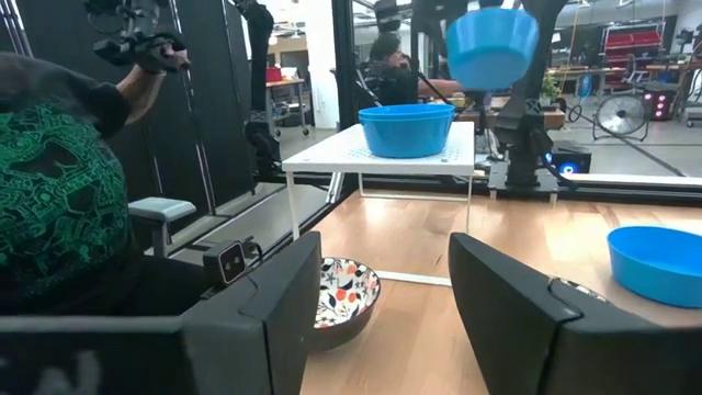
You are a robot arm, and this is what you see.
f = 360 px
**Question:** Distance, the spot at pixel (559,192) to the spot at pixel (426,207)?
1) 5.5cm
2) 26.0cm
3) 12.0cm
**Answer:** 2

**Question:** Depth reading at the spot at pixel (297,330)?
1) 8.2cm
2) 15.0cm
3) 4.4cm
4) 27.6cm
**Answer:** 1

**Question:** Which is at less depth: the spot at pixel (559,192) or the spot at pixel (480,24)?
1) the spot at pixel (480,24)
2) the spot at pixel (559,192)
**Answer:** 1

